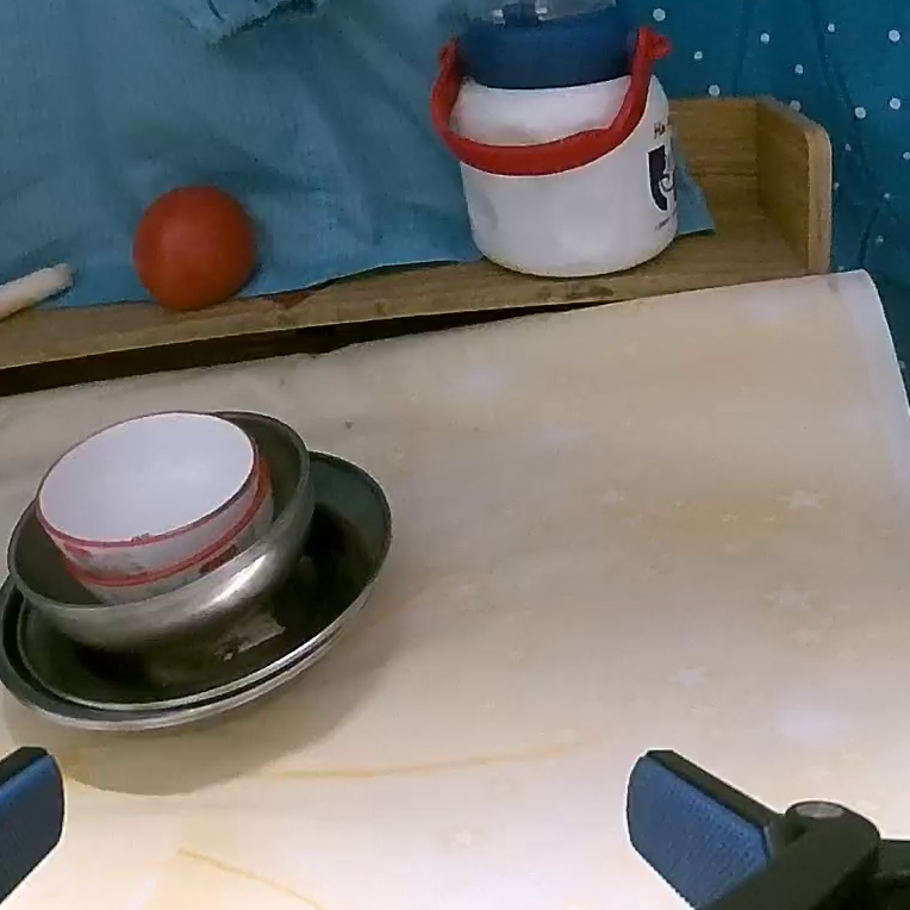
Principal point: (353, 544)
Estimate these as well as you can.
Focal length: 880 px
Assuming the axes x forward, y right, z down, what is the location of the red ball in inches relative to the camera? -> (17.9, -3.0, -6.4)
I need the 3D location of the blue lid in the camera's coordinate frame (x forward, y right, z down). What is it in inches? -> (13.7, 3.8, -8.9)
